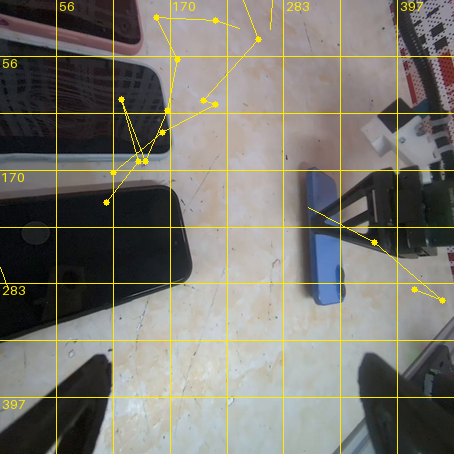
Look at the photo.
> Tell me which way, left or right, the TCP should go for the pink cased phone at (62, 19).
Left.
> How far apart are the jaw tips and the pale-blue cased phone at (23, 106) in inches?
Approximately 7.4 inches.
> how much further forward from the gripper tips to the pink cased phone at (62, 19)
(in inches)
Approximately 6.3 inches.
